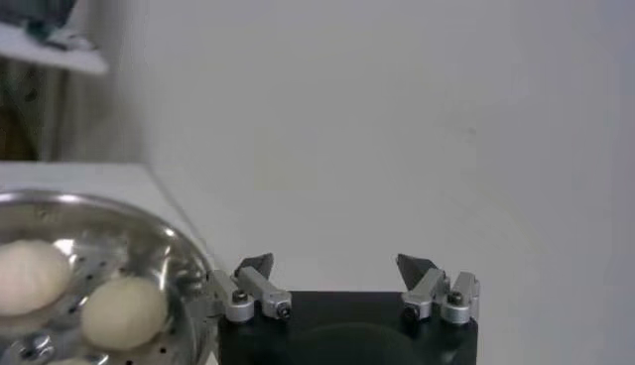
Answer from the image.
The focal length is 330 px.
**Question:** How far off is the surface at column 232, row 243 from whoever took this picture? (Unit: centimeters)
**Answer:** 65.4 cm.

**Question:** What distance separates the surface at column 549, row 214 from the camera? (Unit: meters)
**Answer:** 0.327 m.

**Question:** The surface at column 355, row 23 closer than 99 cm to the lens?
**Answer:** Yes.

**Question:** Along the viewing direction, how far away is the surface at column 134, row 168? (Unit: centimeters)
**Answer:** 84.5 cm.

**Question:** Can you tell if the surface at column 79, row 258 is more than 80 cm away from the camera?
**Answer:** No.

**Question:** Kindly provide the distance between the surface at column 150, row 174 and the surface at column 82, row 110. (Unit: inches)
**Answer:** 23.5 in.

